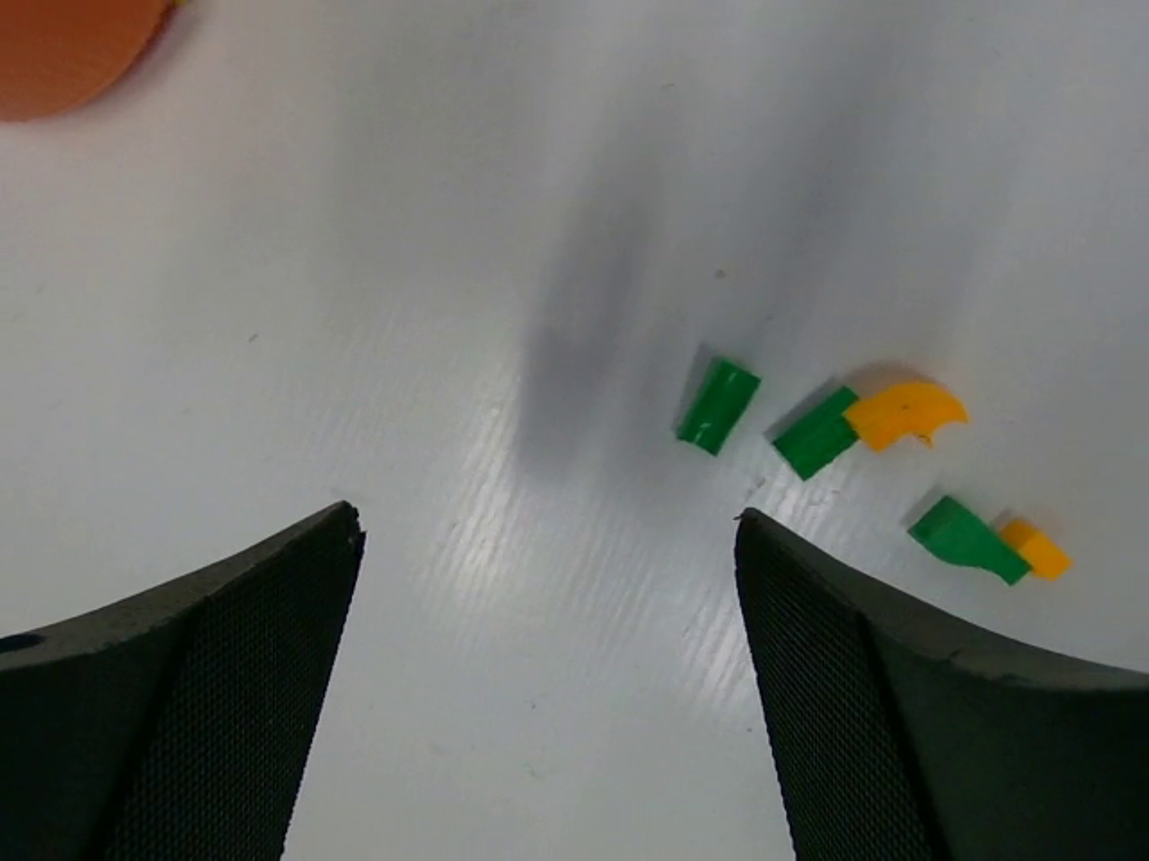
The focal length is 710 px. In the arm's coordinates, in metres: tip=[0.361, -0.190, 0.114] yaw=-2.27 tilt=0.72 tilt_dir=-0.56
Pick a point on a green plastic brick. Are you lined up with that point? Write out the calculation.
Green plastic brick: at (819, 434)
Going straight down, the gripper lands at: (593, 435)
Offset right in the image ≈ 0.076 m
Offset up in the image ≈ 0.005 m
Image right, in the arm's axes = (cos(yaw), sin(yaw)) = (cos(-2.27), sin(-2.27)) = (-0.644, -0.765)
Image up, in the arm's axes = (-sin(yaw), cos(yaw)) = (0.765, -0.644)
Move = offset right · image right + offset up · image up = 0.076 · (-0.644, -0.765) + 0.005 · (0.765, -0.644) = (-0.045, -0.061) m
Target = tip + move = (0.361, -0.190) + (-0.045, -0.061) = (0.316, -0.251) m
Length of the move = √((-0.045)² + (-0.061)²) = 0.076 m
Lined up (within 0.02 m)? 0.076 ≥ 0.02, so no
